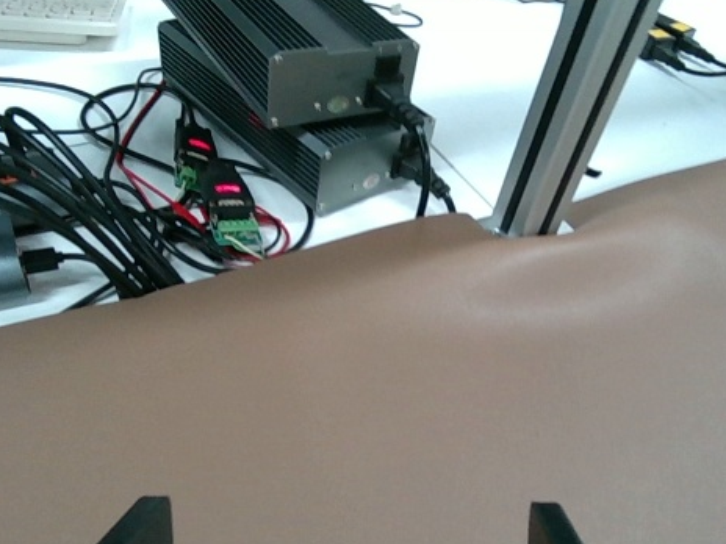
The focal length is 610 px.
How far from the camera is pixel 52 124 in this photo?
525 mm

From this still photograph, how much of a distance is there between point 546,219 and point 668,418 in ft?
0.567

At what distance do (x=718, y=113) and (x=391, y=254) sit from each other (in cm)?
53.0

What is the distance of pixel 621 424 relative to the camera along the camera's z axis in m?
0.352

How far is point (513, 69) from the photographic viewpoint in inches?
29.05

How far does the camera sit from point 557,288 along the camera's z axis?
0.436 metres

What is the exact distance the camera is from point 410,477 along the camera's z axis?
311 millimetres

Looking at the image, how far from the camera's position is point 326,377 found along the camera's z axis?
13.86 inches

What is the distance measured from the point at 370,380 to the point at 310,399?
0.038m

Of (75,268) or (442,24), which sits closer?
(75,268)

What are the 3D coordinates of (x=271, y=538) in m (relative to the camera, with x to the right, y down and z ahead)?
(-0.043, 0.125, 0.278)

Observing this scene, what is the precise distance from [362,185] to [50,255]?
22.7 centimetres

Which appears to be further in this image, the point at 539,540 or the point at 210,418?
the point at 210,418

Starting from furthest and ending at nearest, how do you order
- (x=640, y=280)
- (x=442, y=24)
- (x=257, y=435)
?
(x=442, y=24)
(x=640, y=280)
(x=257, y=435)

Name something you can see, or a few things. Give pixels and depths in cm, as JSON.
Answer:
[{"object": "aluminium post", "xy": [571, 86], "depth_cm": 38.3}, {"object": "keyboard", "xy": [2, 11], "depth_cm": 62.3}]

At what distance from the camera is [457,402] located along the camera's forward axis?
35.1cm

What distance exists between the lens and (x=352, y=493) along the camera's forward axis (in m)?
0.301

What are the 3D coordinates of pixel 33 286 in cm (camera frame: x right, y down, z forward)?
(-20.7, 1.0, 38.9)
